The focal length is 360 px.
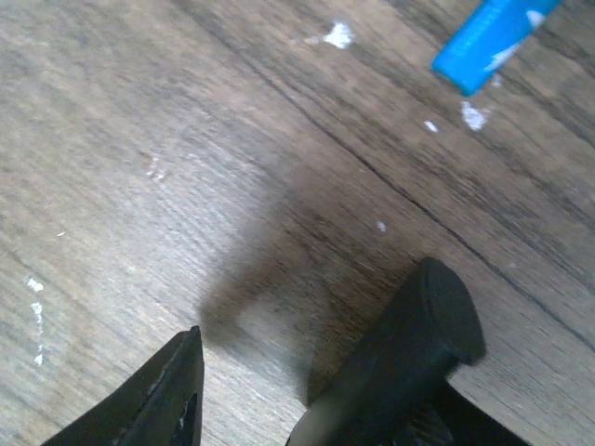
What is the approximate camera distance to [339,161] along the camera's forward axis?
83 mm

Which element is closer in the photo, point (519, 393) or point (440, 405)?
point (440, 405)

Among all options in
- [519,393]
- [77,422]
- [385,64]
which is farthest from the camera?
[519,393]

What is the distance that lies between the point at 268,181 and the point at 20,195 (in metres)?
0.07

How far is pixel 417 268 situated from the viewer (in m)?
0.08

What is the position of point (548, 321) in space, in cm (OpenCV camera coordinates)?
(6.2, 2.4, 8.8)

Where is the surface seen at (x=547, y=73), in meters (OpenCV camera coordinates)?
(0.050, -0.029, 0.071)

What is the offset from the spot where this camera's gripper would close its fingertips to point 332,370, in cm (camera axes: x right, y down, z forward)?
(0.9, 0.7, 0.7)

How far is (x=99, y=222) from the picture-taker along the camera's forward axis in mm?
98

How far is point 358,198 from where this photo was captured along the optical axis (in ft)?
0.28

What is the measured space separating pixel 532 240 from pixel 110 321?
0.12 m

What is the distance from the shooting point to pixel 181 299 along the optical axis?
102mm

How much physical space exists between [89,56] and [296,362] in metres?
0.09

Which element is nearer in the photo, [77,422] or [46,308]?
[77,422]

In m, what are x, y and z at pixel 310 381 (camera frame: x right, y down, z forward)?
(0.004, 0.046, 0.105)

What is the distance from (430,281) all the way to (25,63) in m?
0.10

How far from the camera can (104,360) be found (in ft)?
0.38

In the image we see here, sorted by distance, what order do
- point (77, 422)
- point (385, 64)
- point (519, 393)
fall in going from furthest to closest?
point (519, 393) > point (385, 64) > point (77, 422)

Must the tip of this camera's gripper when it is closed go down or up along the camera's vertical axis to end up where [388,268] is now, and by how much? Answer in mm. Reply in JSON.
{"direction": "up", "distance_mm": 23}

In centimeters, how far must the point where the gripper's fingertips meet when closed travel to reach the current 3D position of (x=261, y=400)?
2.7

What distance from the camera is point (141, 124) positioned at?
0.285 feet

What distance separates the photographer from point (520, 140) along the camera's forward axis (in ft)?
0.25

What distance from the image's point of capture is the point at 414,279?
0.08 meters

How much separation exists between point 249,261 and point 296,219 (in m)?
0.02

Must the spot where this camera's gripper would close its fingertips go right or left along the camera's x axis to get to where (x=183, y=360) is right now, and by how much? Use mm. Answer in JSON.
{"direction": "left", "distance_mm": 25}

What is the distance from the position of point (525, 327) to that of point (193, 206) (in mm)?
88

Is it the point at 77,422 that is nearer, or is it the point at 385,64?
the point at 77,422
